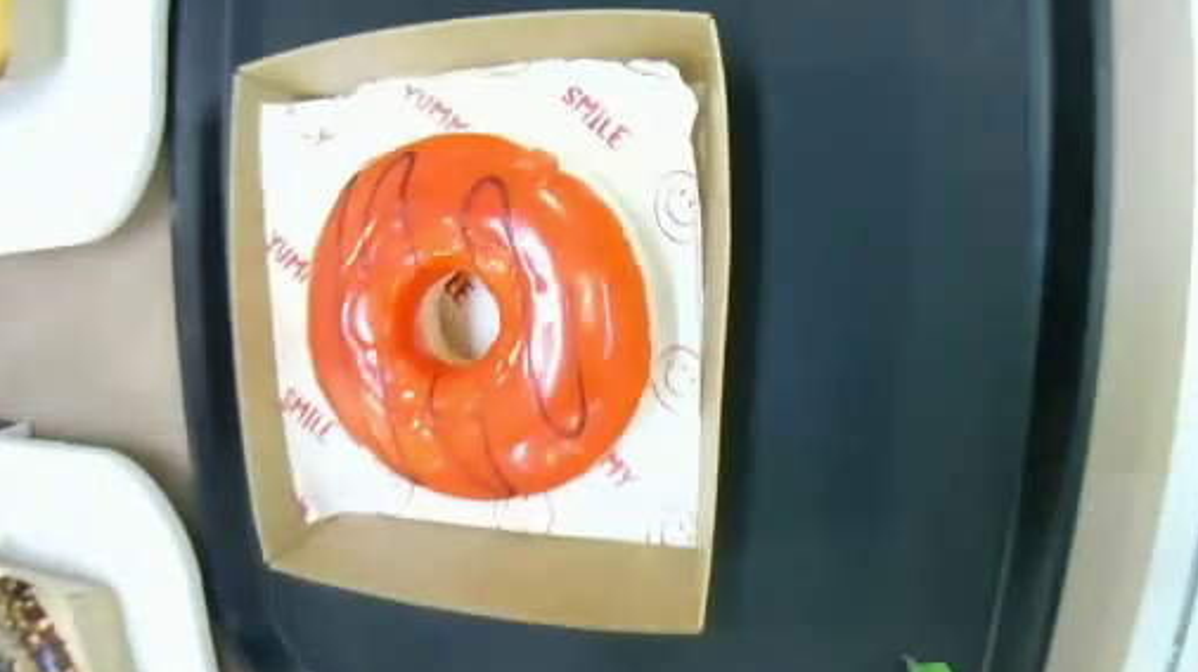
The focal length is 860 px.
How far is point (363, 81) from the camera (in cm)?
21.4
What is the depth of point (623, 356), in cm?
20.4
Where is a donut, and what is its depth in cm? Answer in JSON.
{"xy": [512, 422], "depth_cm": 21.2}
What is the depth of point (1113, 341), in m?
0.19
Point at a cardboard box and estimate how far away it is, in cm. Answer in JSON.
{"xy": [616, 588], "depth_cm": 23.4}
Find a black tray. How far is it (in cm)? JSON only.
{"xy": [912, 10], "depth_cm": 18.9}
